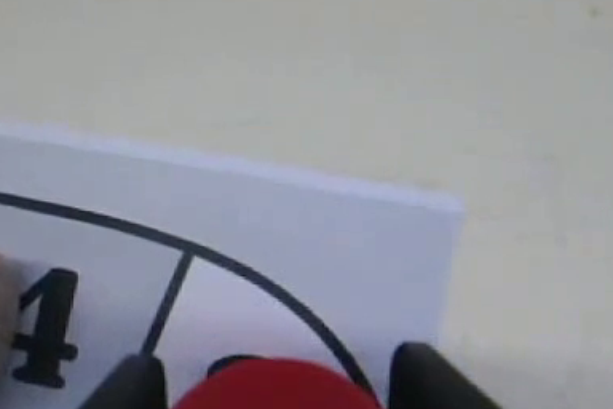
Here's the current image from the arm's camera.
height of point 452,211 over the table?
0 mm

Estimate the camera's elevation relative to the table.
155 mm

